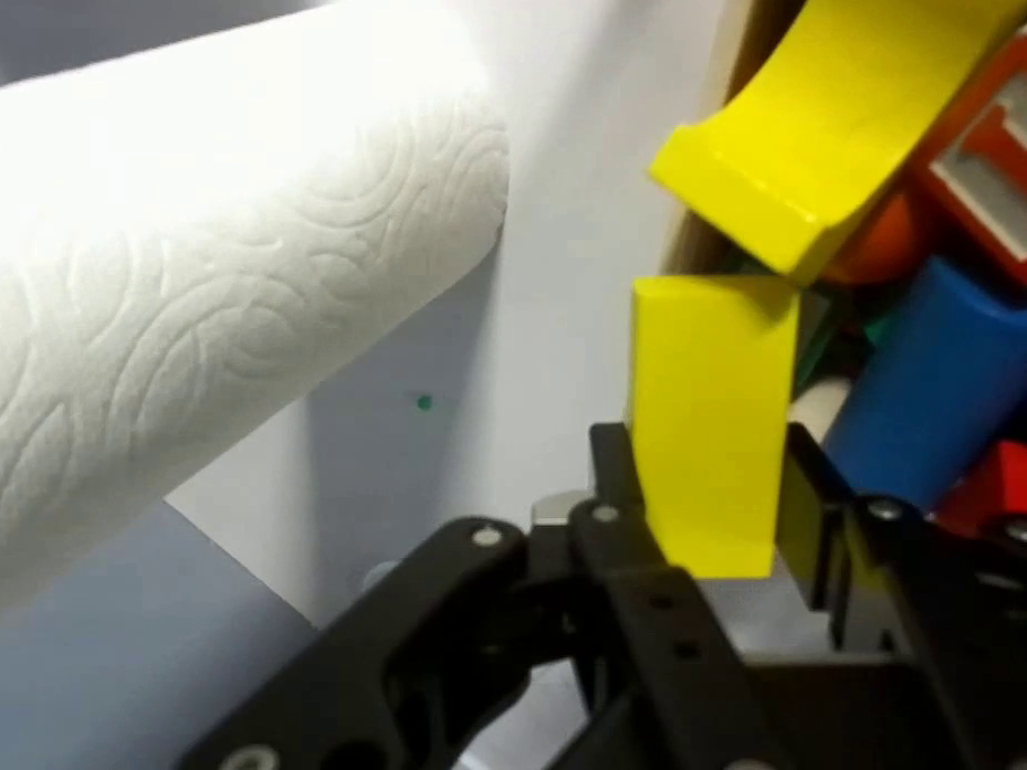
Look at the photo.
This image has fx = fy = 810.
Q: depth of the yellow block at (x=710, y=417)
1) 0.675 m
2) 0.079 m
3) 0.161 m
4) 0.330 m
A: 3) 0.161 m
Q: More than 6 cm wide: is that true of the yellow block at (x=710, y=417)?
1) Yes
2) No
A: 2) No
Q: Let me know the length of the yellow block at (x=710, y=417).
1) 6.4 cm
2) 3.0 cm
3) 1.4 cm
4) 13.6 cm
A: 1) 6.4 cm
